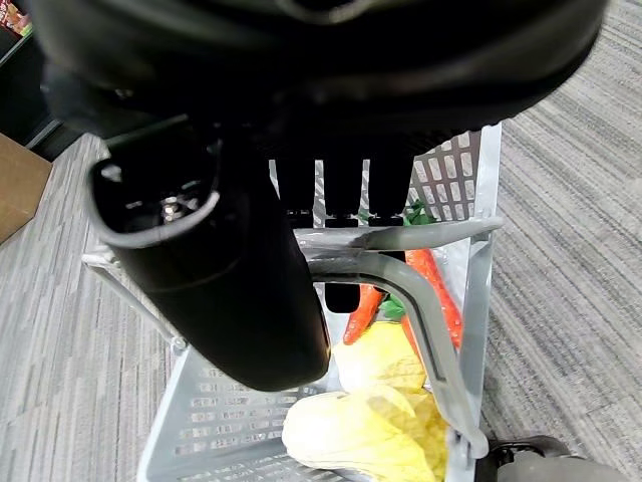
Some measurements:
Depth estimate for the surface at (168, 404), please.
The surface at (168, 404) sits 11.2 in from the camera.
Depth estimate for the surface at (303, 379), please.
The surface at (303, 379) sits 3.8 in from the camera.
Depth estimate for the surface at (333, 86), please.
The surface at (333, 86) sits 2.1 in from the camera.
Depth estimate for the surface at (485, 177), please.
The surface at (485, 177) sits 10.5 in from the camera.
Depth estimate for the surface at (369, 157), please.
The surface at (369, 157) sits 3.4 in from the camera.
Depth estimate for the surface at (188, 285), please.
The surface at (188, 285) sits 2.4 in from the camera.
